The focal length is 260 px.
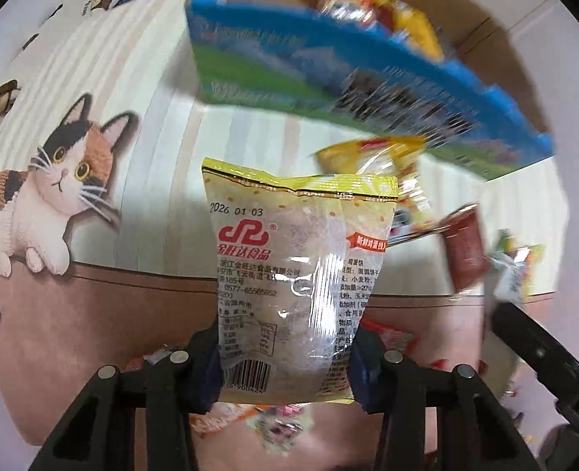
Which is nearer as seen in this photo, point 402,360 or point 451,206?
point 402,360

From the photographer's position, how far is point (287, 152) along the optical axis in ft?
0.599

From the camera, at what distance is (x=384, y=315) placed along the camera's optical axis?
0.184m

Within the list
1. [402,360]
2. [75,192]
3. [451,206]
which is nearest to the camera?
[402,360]

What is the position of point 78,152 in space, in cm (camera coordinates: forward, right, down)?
(14.0, -16.4, -6.6)

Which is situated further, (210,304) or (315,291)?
(210,304)

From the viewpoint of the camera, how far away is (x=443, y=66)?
3.53 inches

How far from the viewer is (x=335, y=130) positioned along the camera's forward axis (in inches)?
7.29

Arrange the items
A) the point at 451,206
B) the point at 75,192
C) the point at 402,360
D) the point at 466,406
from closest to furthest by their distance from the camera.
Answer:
the point at 466,406, the point at 402,360, the point at 75,192, the point at 451,206

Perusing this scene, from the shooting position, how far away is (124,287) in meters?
0.151

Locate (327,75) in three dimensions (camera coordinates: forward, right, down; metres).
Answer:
(0.121, 0.021, -0.089)

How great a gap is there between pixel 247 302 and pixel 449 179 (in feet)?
0.725

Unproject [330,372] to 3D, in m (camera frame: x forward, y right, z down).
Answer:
(0.086, 0.016, 0.052)

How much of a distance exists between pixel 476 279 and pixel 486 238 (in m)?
0.043

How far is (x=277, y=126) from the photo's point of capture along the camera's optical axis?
18.4cm

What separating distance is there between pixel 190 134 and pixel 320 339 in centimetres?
16.7

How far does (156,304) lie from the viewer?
15.7cm

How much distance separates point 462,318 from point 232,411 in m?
0.222

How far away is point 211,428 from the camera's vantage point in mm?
155

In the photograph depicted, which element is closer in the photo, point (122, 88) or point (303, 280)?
point (303, 280)

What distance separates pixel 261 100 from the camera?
0.155m

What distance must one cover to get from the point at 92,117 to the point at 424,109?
0.810 ft

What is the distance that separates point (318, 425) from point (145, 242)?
0.199 m
